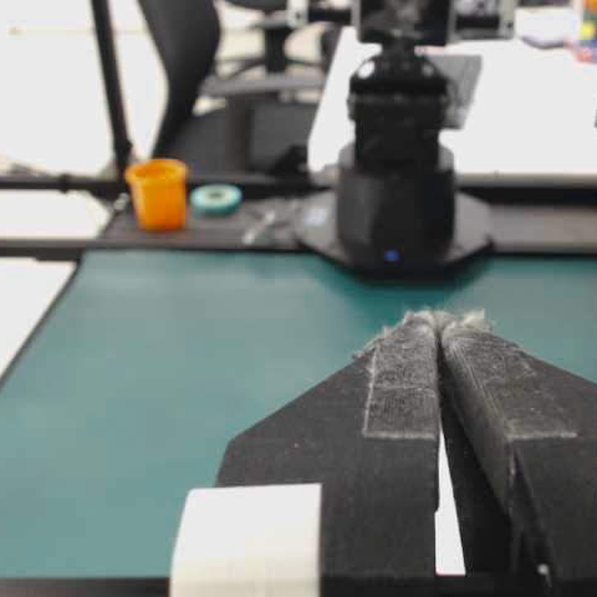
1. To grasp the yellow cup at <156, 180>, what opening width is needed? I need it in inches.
1.9 inches
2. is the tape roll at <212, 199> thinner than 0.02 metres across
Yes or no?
no
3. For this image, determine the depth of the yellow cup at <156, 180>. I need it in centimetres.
It's about 74.3 centimetres away.
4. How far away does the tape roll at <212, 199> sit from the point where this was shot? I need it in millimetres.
Roughly 809 millimetres.
